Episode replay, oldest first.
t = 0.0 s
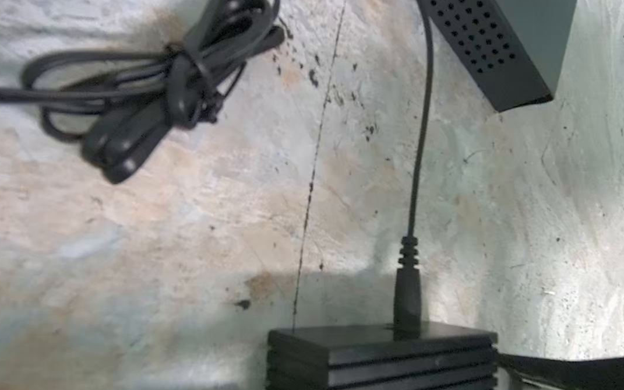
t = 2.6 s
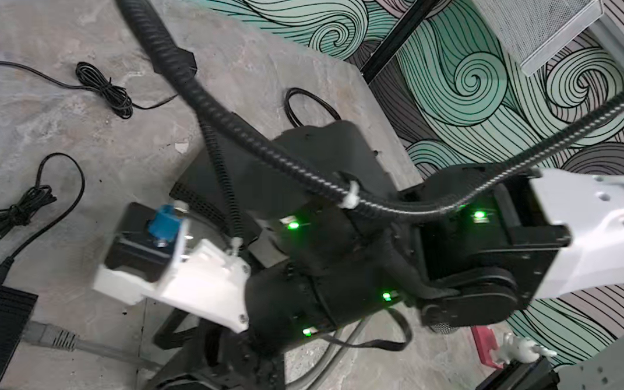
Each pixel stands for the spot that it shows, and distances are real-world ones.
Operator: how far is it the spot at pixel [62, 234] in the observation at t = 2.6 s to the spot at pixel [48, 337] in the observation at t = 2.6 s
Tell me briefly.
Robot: About 86mm apart.
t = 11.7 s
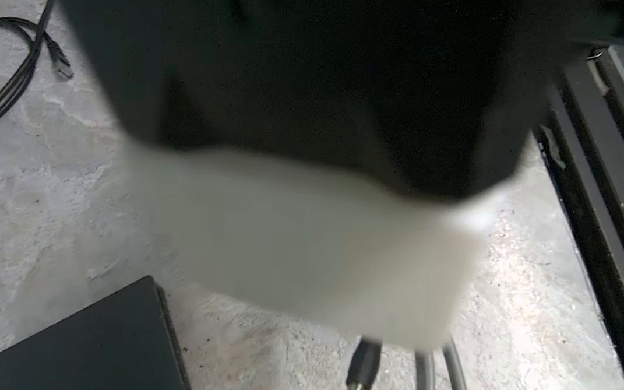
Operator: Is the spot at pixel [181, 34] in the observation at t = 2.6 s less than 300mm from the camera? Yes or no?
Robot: no
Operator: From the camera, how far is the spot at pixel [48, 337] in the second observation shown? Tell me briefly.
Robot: I'd say 295mm.
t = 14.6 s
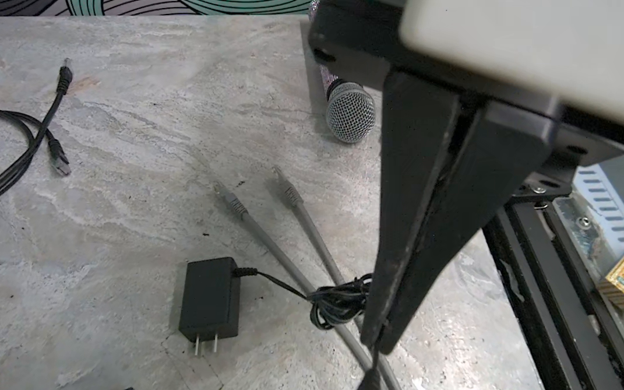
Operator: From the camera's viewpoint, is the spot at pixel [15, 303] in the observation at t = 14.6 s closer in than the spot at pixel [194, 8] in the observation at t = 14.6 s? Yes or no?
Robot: yes
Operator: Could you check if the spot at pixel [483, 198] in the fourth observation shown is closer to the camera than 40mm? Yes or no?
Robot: no
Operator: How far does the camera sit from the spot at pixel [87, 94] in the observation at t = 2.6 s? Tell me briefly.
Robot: Approximately 448mm.
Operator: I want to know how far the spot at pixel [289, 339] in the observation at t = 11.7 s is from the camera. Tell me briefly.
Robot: Roughly 243mm from the viewpoint.
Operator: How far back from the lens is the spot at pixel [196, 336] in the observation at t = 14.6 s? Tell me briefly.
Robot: It's 278mm away.
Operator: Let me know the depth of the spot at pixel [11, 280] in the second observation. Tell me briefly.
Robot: Approximately 306mm.
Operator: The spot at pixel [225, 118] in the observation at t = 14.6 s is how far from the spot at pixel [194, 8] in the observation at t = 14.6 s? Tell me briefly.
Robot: About 292mm, straight-line.
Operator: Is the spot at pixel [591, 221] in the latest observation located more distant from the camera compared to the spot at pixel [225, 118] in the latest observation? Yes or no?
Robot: no
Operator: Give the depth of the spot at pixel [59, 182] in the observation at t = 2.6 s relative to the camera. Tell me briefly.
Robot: It's about 373mm away.
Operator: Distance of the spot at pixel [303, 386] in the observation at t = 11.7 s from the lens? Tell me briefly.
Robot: That's 230mm.
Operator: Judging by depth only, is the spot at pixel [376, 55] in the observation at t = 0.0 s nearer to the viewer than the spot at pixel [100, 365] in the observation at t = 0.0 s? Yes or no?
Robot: no
